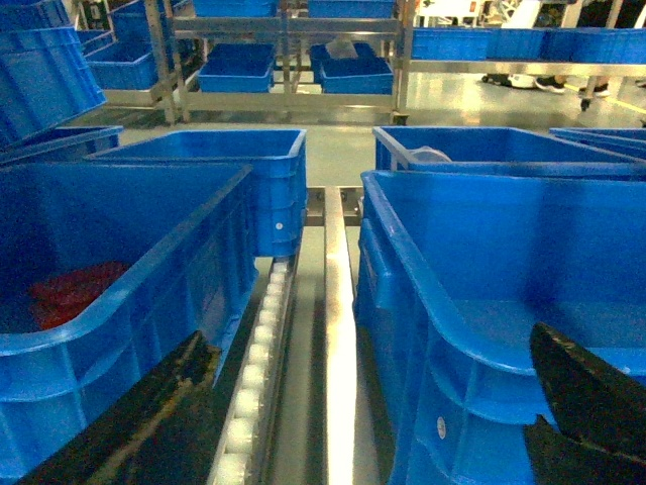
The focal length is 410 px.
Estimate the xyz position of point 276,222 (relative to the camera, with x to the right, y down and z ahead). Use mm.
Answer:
(-89, -45, 627)

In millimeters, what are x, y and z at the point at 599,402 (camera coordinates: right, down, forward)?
(51, 29, 79)

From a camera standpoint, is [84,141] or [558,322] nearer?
[558,322]

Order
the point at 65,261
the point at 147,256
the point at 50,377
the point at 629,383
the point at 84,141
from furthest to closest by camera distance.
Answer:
the point at 84,141, the point at 65,261, the point at 147,256, the point at 50,377, the point at 629,383

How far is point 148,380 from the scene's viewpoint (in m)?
0.079

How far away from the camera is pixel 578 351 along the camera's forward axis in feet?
0.289

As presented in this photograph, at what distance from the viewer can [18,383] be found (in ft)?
0.577

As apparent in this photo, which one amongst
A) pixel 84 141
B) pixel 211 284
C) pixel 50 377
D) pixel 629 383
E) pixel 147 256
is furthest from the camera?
pixel 84 141

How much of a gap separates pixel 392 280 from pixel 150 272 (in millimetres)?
144

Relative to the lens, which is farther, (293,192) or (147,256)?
(293,192)

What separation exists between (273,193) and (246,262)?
0.130m

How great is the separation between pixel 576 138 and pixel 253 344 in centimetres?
86.0

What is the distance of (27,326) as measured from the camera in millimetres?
459

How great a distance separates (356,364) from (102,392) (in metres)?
0.237

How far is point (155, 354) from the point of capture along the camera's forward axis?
258mm

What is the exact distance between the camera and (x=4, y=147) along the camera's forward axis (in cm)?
63.5

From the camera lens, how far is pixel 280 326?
0.501m

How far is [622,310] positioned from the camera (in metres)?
0.514

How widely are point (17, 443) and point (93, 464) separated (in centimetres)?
17.6

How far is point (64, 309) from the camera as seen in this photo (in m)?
0.442

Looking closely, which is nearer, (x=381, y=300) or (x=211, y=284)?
(x=381, y=300)

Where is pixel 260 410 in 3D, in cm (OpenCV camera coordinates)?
(-6.7, 14.4, 37.1)

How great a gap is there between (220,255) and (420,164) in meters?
0.306
